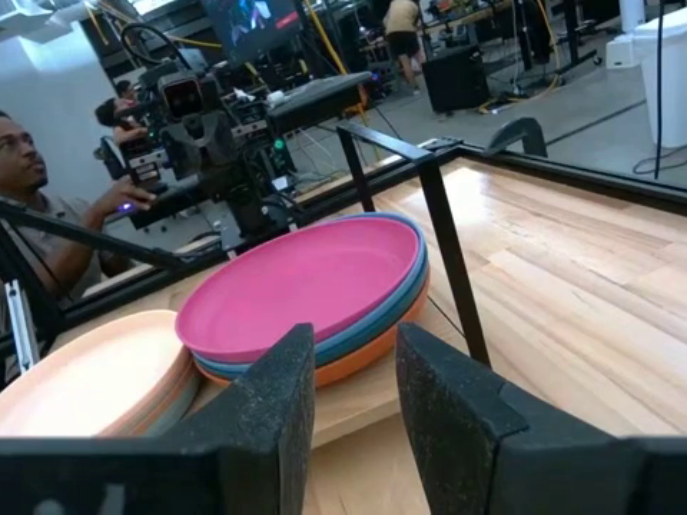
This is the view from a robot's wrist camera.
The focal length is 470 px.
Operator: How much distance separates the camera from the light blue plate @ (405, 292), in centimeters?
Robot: about 30.0 centimeters
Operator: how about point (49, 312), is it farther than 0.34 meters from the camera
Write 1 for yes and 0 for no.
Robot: 1
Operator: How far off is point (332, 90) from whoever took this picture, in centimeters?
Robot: about 115.0 centimeters
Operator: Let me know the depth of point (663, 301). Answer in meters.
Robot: about 0.343 meters
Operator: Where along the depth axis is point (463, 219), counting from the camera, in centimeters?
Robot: about 57.4 centimeters
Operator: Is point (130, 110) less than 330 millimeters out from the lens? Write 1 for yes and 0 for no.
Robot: 0
